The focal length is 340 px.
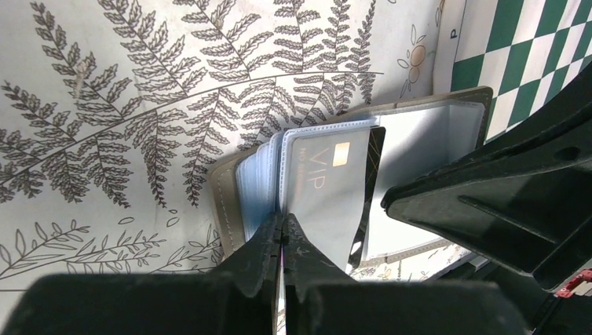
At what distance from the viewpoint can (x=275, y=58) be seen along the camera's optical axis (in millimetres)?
128

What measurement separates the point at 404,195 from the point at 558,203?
0.070 m

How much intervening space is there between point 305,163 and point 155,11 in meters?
0.079

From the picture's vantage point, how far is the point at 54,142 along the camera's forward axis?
3.62 inches

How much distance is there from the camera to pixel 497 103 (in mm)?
268

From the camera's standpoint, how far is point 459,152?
191 millimetres

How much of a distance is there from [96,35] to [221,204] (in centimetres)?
7.0

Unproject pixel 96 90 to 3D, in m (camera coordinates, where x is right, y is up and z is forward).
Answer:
(-0.057, 0.022, 0.094)

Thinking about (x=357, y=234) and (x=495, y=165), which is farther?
(x=357, y=234)

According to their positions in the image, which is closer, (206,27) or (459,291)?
(459,291)

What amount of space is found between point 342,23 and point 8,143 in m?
0.123

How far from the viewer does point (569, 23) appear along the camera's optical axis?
0.979 ft

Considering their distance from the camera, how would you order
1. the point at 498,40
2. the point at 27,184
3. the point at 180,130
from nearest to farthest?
the point at 27,184
the point at 180,130
the point at 498,40

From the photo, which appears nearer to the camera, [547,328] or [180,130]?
[180,130]

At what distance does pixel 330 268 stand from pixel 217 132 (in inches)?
2.58

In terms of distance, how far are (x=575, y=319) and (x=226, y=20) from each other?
0.471 metres

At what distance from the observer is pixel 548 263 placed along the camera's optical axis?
0.165 meters

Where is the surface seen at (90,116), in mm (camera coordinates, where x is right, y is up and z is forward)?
(-59, 15, 95)

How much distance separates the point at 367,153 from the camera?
16.3 centimetres

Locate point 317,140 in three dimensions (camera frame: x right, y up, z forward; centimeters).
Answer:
(0.9, 1.1, 14.4)

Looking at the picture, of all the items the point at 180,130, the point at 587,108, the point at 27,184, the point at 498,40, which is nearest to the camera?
the point at 27,184

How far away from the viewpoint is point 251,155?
0.435 ft

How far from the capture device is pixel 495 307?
3.2 cm
